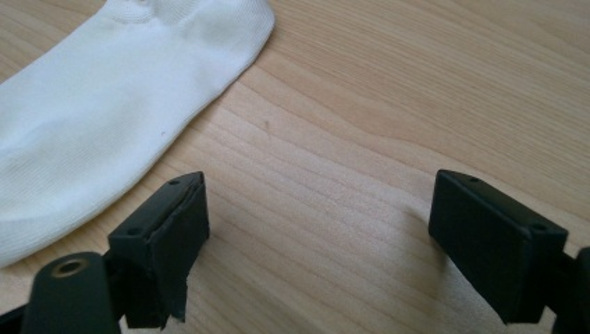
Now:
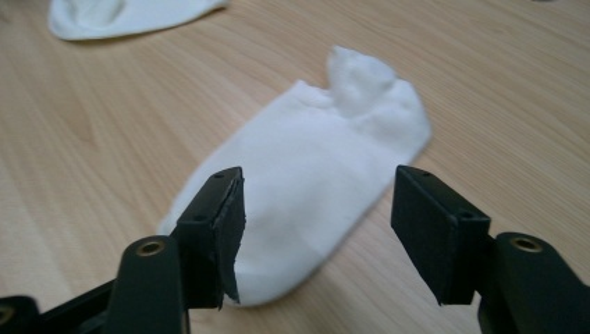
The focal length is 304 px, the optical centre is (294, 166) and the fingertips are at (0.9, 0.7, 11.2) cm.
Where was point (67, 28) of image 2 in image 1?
out of view
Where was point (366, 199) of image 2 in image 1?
[191, 109]
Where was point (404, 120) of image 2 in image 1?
[234, 10]
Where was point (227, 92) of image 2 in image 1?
[25, 27]
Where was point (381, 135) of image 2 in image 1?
[212, 36]
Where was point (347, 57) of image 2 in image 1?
out of view
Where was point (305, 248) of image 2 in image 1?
[103, 178]
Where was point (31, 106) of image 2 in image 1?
out of view
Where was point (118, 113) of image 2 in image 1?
out of view
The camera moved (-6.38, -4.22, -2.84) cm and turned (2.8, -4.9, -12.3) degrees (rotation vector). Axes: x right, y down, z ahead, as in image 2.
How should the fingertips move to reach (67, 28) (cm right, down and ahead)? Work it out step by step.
Match in image 1: out of view, so can't triangulate
Depth ≈ 22.2 cm
Right of the camera ≈ -16.8 cm
Down from the camera ≈ -10.2 cm
From the fingertips = (right, down, depth) − fingertips = (-16.8, -10.2, 22.2) − (0.9, 0.7, 11.2) = (-17.7, -10.9, 11.0) cm
If I closed now, would that point be between the fingertips? no
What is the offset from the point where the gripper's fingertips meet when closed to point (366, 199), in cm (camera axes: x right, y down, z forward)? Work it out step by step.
Match in image 1: (191, 109)
Lens distortion: small
With the camera's turn undone = (191, 109) rotated by (-2.8, 4.9, 12.3) degrees = (232, 108)
Disparity in x = 232 − 366 = -134 px
Pixels from centre = 232 − 294 = -62 px
Depth = (focal length × move right − pixels from centre × move ahead) / disparity = (304 × (-6.38) − (-62) × (-2.84)) / (-134) = (-1939.52 − 176.08) / (-134) = -2115.6 / (-134) = 15.8 cm
Right of the camera = (x − centre x) × depth / focal length = (366 − 294) × 15.8 / 304 = 3.7 cm
Down from the camera = (y − centre y) × depth / focal length = (199 − 166) × 15.8 / 304 = 1.7 cm
From the fingertips = (right, down, depth) − fingertips = (3.7, 1.7, 15.8) − (0.9, 0.7, 11.2) = (2.8, 1.0, 4.6) cm
If I closed now, would that point be between the fingertips? no
